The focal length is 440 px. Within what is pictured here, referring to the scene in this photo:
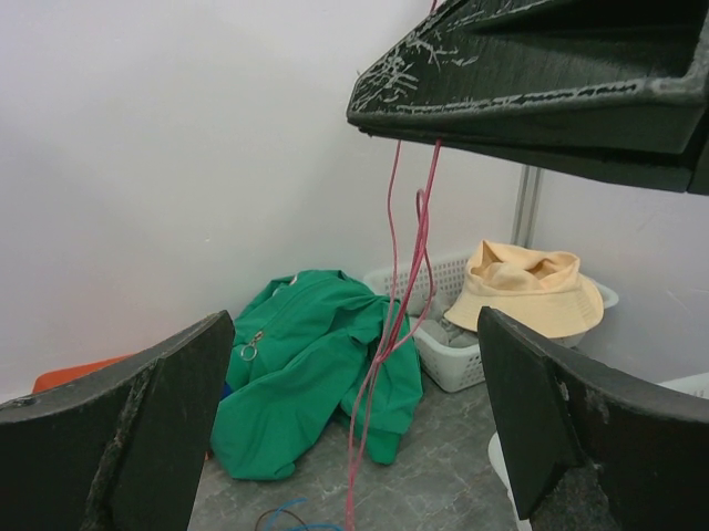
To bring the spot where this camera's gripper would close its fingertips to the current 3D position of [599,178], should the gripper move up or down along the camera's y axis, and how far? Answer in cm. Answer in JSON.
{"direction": "up", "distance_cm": 3.9}

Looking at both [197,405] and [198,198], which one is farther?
[198,198]

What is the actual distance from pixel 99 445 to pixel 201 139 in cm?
59.0

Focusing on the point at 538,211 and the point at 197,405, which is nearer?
the point at 197,405

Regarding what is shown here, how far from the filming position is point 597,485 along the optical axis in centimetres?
7.5

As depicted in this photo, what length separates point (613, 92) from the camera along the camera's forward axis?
72 mm

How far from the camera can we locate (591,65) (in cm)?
8.3

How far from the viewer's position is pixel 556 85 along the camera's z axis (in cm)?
8.6

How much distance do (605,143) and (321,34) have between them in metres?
0.609

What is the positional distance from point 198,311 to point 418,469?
1.346ft

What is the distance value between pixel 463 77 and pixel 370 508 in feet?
1.569

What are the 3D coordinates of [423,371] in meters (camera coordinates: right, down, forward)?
(0.096, 0.159, 0.664)

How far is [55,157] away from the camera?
1.776 ft

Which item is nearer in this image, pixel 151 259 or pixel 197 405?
pixel 197 405

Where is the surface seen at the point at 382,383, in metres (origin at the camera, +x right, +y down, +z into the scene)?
(0.028, 0.150, 0.559)

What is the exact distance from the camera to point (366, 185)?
2.346ft

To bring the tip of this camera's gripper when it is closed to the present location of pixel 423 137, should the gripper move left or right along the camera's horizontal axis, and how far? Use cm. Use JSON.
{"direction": "right", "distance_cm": 1.8}

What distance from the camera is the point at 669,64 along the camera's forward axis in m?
0.075

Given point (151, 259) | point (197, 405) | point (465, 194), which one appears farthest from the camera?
point (465, 194)

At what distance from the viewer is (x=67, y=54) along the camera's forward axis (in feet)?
1.662

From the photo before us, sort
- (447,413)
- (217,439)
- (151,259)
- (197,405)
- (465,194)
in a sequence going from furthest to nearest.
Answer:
(465,194)
(151,259)
(447,413)
(217,439)
(197,405)

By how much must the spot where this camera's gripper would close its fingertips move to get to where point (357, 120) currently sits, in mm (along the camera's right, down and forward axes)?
(1, -58, -33)

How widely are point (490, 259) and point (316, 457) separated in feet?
1.424

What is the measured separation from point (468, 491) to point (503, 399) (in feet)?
1.401

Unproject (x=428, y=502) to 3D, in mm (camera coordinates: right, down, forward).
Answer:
(74, 259, 473)

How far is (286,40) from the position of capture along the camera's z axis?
1.933 ft

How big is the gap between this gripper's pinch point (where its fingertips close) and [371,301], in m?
0.444
